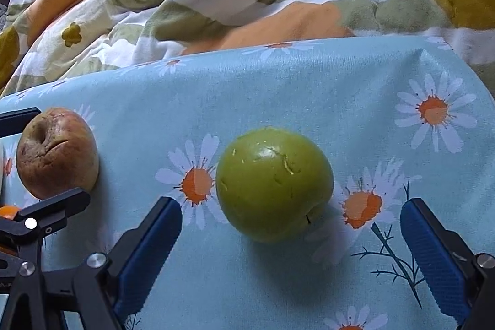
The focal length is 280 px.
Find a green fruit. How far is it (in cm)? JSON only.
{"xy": [273, 176], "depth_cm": 11.0}
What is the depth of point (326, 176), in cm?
11.9
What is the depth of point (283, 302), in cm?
13.1
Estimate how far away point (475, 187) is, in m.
0.128
